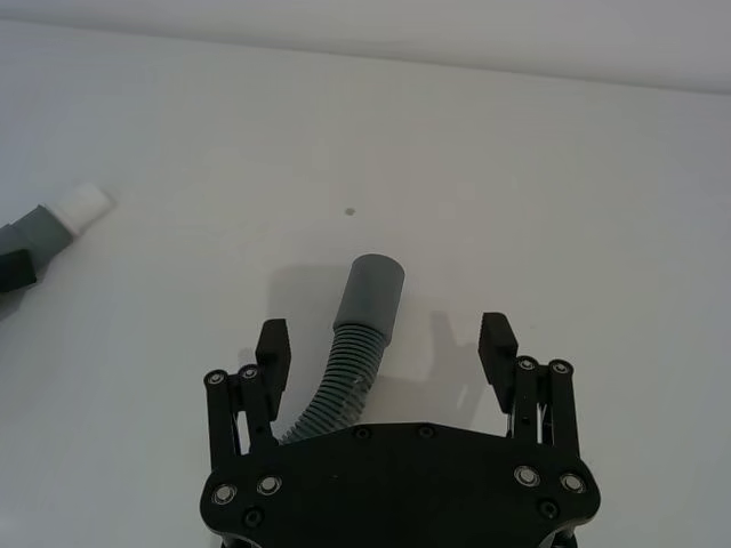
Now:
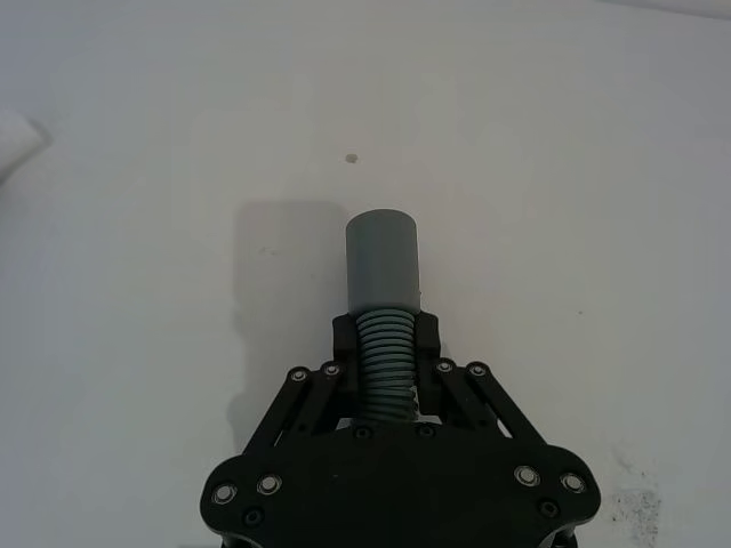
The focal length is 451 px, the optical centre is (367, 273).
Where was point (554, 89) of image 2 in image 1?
[518, 153]
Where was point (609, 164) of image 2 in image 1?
[564, 213]
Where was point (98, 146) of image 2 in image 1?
[154, 209]
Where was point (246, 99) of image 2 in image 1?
[269, 169]
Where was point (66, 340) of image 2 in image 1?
[128, 358]
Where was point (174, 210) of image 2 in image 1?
[212, 257]
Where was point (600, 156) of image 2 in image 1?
[556, 206]
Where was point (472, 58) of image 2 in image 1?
[450, 131]
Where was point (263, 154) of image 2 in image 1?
[282, 212]
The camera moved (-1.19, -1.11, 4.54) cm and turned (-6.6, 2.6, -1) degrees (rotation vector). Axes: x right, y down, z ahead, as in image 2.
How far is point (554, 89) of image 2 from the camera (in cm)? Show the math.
Match in image 1: (518, 153)
Lens distortion: small
Without the rotation = (518, 153) rotated by (6.6, -2.6, 1) degrees = (503, 100)
Shift in x = 503 − 554 = -51 px
Pixels from centre = 503 − 367 = 136 px
Depth = (focal length × move right − pixels from centre × move ahead) / shift = (451 × (-1.19) − 136 × 4.54) / (-51) = (-536.69 − 617.44) / (-51) = -1154.13 / (-51) = 22.6 cm
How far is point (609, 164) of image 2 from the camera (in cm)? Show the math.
Match in image 1: (564, 213)
Lens distortion: small
Without the rotation = (564, 213) rotated by (6.6, -2.6, 1) degrees = (545, 164)
Shift in x = 545 − 609 = -64 px
Pixels from centre = 545 − 367 = 178 px
Depth = (focal length × move right − pixels from centre × move ahead) / shift = (451 × (-1.19) − 178 × 4.54) / (-64) = (-536.69 − 808.12) / (-64) = -1344.81 / (-64) = 21.0 cm
